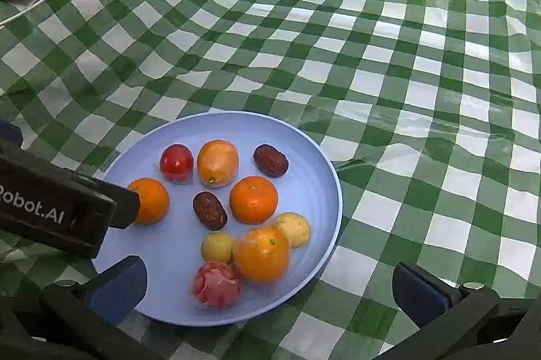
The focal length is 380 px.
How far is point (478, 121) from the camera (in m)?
0.348
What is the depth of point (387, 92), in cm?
38.8
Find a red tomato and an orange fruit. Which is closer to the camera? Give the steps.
Red tomato: pixel (176, 159), depth ~ 31.6 cm
Orange fruit: pixel (254, 197), depth ~ 28.1 cm
Compare the depths: 28.1 < 31.6
Answer: orange fruit
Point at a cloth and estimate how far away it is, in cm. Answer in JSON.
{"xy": [457, 10], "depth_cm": 45.4}
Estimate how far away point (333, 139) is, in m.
0.349
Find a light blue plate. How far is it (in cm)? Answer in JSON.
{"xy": [167, 245], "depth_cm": 28.3}
